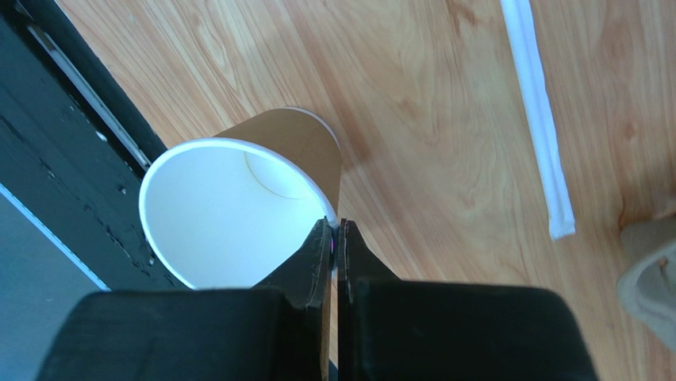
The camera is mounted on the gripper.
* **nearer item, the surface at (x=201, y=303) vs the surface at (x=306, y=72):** surface at (x=201, y=303)
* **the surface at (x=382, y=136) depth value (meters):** 0.209
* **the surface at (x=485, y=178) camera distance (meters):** 0.210
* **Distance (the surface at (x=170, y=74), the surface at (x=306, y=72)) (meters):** 0.088
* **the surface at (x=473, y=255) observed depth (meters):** 0.239
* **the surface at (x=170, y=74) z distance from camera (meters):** 0.214
